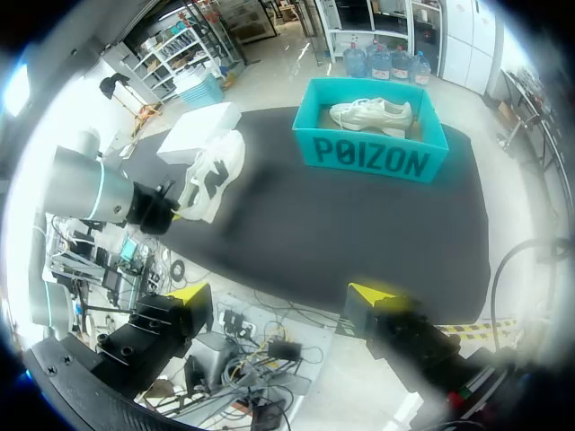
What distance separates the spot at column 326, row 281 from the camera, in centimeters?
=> 44 centimeters
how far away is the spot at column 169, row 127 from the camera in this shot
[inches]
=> 111 inches
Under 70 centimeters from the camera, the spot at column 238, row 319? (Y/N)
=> N
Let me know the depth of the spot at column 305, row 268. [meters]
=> 0.47 meters
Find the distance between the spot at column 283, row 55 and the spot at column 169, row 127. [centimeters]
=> 254 centimeters
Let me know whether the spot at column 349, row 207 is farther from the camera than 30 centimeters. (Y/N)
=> Y
